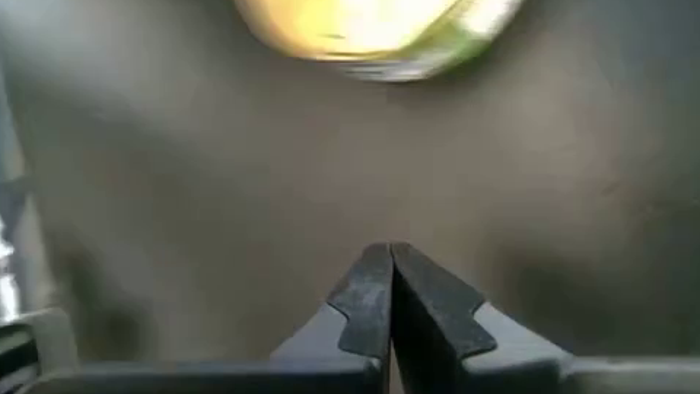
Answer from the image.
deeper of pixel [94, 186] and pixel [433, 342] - Pixel [94, 186]
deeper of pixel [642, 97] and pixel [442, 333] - Pixel [642, 97]
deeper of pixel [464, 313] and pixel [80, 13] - Pixel [80, 13]
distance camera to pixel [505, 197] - 14.5 centimetres
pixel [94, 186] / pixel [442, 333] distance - 25.0 centimetres
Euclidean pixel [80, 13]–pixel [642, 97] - 29.4 centimetres
